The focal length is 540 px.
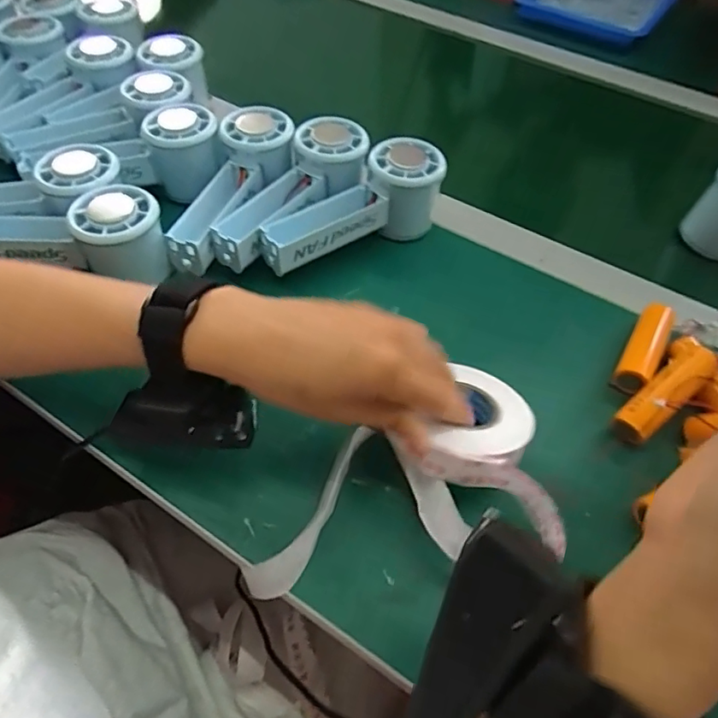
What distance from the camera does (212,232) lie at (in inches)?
14.71

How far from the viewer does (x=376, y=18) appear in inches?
28.80

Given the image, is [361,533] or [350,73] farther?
[350,73]

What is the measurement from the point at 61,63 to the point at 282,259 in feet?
0.98

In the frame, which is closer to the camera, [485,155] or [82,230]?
[82,230]

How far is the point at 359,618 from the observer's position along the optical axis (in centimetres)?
26.8

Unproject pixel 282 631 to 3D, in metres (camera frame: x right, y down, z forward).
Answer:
(-0.058, 0.205, 0.406)

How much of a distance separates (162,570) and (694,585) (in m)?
0.40

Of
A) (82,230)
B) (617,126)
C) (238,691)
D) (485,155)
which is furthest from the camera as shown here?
(485,155)

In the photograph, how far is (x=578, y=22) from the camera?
2.186ft

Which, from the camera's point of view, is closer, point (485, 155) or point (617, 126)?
point (617, 126)

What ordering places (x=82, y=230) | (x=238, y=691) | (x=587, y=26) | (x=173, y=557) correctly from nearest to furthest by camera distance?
(x=82, y=230) < (x=238, y=691) < (x=173, y=557) < (x=587, y=26)

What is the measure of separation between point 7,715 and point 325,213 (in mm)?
324

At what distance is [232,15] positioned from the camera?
91.5cm

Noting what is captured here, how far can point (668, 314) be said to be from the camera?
1.248ft

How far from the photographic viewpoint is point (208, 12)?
0.93 metres

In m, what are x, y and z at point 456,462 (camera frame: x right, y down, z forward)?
(0.050, 0.054, 0.278)

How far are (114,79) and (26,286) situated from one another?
280 mm

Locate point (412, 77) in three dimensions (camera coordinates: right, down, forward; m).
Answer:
(0.080, -0.420, 0.803)

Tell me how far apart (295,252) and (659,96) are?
50.8 cm

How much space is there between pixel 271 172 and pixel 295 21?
0.57m

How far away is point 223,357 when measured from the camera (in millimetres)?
259

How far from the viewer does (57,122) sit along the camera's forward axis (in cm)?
45.2
